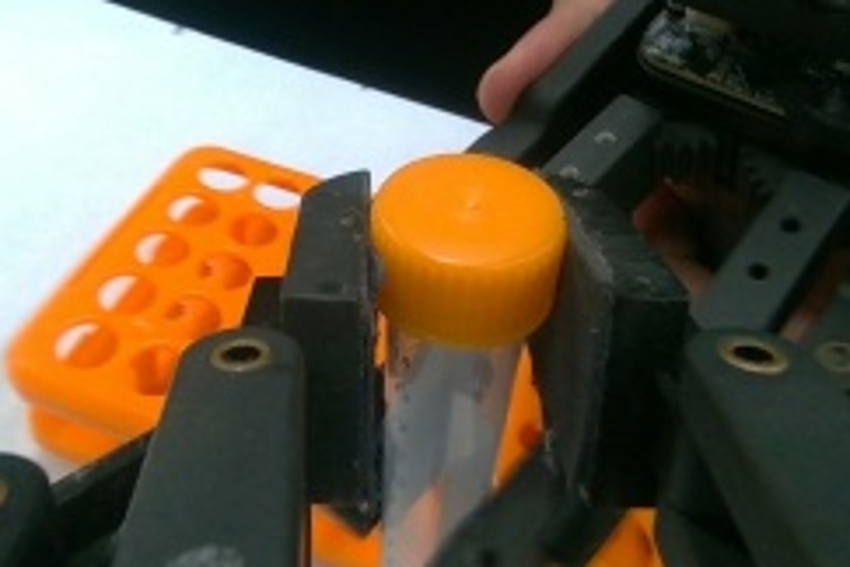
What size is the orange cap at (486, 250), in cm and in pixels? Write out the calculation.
Actual size: about 2.2 cm
Endpoints: (376, 250), (561, 250)
Apparent size = 561 - 376 = 185 px
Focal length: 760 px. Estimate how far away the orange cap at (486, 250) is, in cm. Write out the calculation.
Distance from the camera = focal length * actual size / apparent size = 760 * 2.2 / 185 = 9.0 cm
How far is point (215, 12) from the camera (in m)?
1.215
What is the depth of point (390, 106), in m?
0.428
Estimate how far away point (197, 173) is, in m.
0.285
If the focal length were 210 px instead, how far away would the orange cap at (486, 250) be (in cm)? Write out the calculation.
Distance from the camera = focal length * actual size / apparent size = 210 * 2.2 / 185 = 2.5 cm
